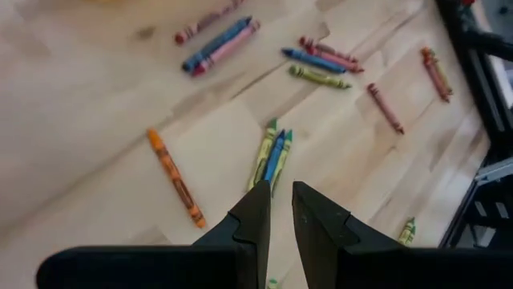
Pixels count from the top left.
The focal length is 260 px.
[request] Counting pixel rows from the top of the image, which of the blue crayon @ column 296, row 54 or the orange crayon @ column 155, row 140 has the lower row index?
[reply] The blue crayon.
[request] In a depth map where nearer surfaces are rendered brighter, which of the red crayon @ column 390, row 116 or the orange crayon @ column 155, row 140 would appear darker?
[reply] The red crayon.
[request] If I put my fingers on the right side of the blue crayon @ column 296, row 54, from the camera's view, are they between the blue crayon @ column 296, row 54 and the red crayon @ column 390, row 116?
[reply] Yes.
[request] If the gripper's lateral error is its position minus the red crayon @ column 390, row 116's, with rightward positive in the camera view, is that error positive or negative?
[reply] Negative.
